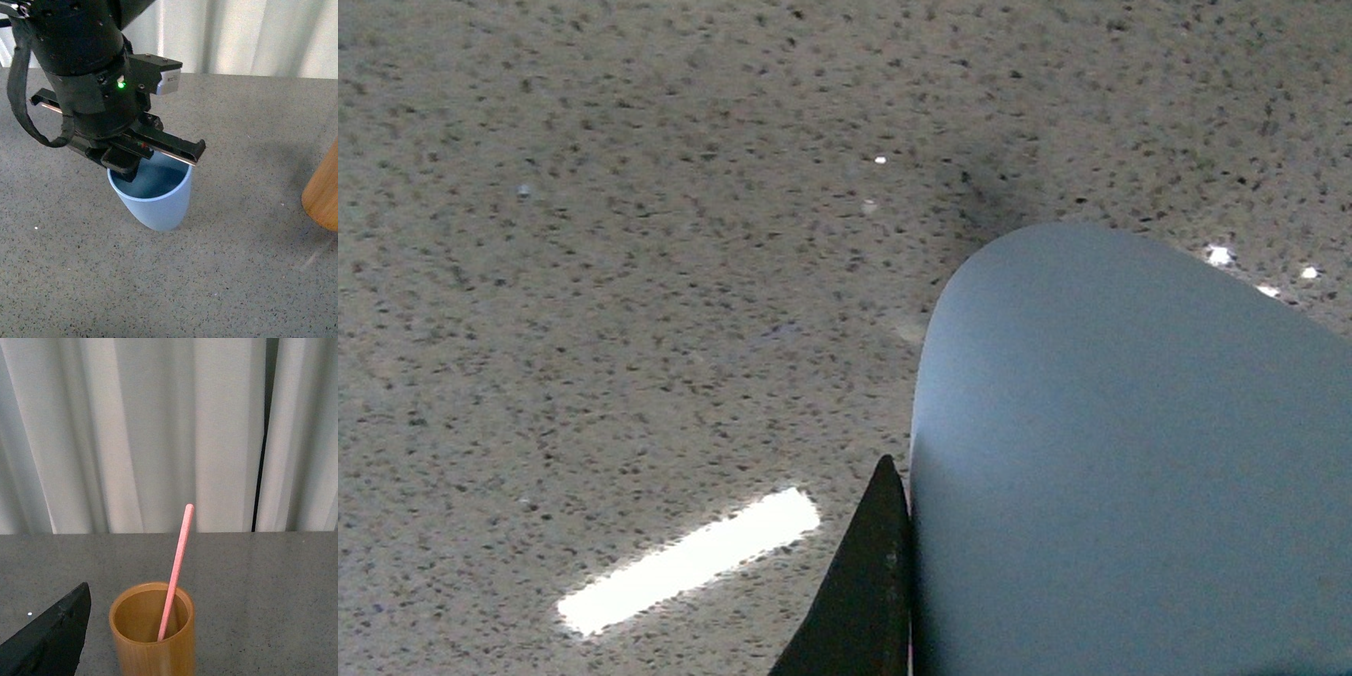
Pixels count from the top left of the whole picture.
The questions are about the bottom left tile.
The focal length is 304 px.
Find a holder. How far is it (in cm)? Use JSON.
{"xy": [153, 664], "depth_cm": 27.4}
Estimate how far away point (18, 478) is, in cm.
67.2
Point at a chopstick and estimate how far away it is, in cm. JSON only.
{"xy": [175, 565], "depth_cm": 31.0}
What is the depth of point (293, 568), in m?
0.555
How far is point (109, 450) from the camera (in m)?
0.574
